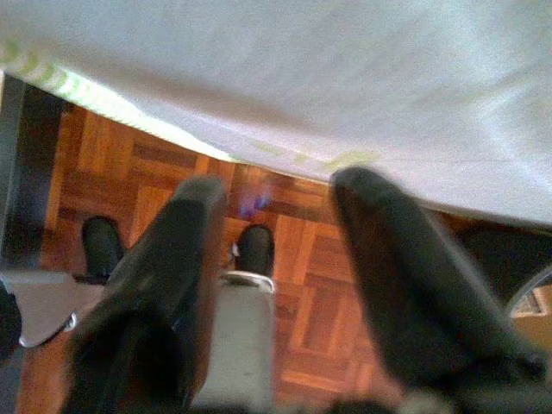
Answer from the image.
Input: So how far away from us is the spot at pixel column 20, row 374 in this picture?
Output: 0.697 m.
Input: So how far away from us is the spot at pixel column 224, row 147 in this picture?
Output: 0.229 m.
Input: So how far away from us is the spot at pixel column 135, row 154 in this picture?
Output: 0.661 m.
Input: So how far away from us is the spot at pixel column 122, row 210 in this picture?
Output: 0.675 m.
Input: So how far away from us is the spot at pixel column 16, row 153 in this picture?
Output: 0.578 m.
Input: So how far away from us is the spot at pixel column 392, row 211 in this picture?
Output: 0.074 m.
